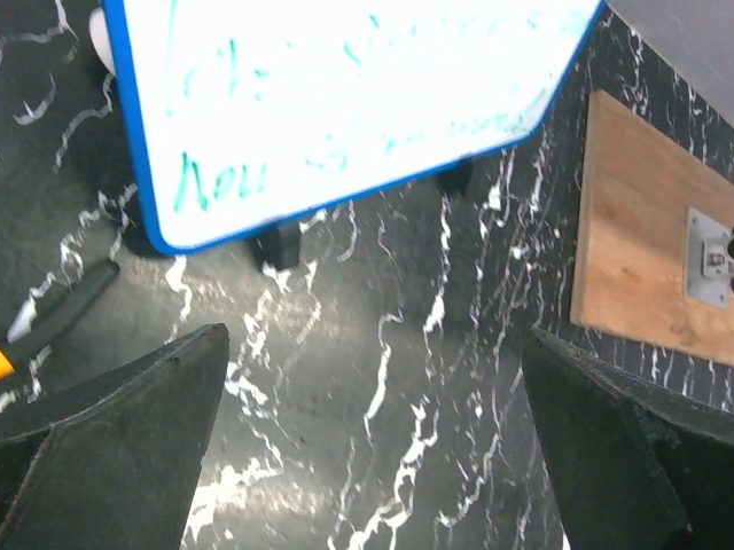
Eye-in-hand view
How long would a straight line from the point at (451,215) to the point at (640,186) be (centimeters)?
24.5 centimeters.

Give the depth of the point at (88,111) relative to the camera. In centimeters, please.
24.6 centimeters.

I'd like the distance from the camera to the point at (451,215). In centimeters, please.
36.7 centimeters.

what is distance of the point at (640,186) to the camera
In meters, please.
0.485 meters.

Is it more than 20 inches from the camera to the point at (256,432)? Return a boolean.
False

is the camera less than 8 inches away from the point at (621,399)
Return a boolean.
True

